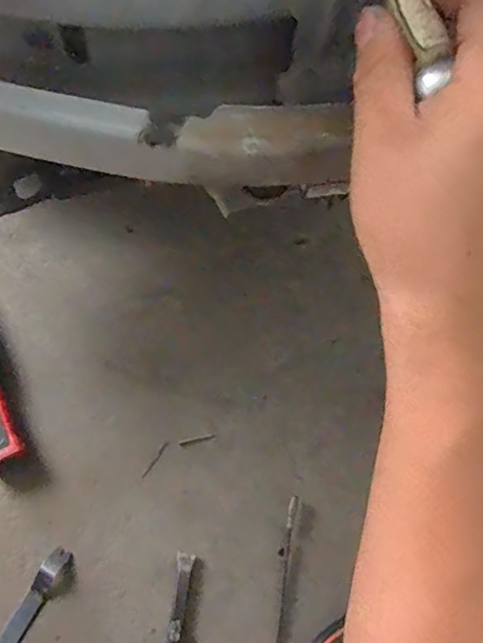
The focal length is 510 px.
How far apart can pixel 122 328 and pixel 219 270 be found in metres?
0.170

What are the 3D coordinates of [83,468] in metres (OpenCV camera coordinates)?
(-0.212, 0.198, 0.663)

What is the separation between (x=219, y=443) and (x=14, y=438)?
0.880 feet

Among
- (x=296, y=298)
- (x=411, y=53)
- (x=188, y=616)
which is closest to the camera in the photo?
(x=411, y=53)

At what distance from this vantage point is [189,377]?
724 mm

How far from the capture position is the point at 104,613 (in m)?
0.592

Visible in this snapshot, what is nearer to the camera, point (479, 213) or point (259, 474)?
point (479, 213)

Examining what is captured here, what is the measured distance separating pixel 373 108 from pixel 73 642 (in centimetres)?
65.1

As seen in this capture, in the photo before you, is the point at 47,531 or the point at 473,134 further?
the point at 47,531

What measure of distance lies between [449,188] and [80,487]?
61.4 centimetres

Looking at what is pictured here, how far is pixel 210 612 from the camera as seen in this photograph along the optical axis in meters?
0.598

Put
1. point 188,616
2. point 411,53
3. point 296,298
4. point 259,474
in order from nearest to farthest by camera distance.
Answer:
1. point 411,53
2. point 188,616
3. point 259,474
4. point 296,298

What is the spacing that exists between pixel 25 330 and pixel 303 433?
1.381 feet

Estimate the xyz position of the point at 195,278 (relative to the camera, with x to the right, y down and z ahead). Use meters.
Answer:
(-0.070, -0.065, 0.769)

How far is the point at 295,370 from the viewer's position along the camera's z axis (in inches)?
28.38

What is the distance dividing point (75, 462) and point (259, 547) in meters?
0.266

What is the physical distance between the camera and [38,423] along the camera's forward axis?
0.666m

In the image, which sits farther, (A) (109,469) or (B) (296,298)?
(B) (296,298)

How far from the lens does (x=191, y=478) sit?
66.6 cm

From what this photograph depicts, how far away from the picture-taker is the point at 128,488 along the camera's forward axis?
659 mm

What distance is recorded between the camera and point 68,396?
0.689 meters

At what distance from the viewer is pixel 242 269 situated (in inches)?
30.43

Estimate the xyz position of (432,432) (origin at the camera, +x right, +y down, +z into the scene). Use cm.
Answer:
(7.4, 4.4, 19.8)
